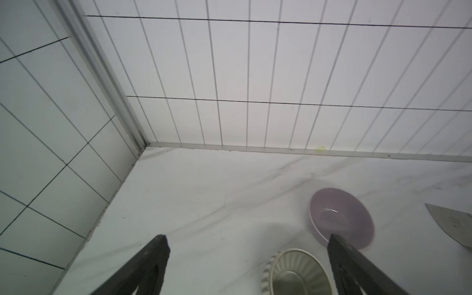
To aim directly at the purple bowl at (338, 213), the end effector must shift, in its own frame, down.
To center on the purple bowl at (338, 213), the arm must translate right.
